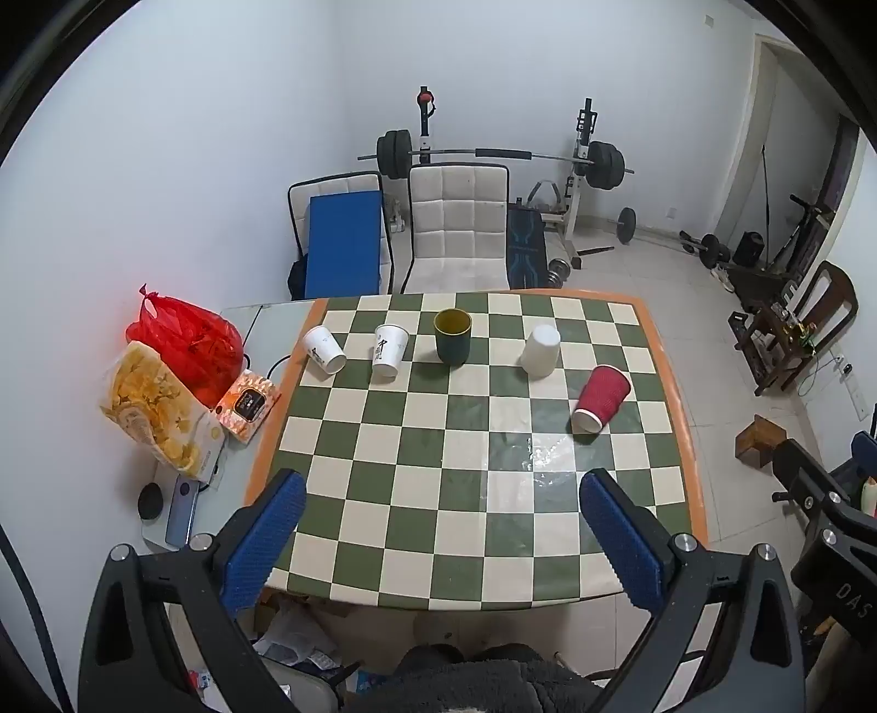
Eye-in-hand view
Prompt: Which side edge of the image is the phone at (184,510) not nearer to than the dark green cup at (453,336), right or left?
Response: right

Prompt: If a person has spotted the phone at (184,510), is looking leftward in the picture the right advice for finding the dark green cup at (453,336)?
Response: no

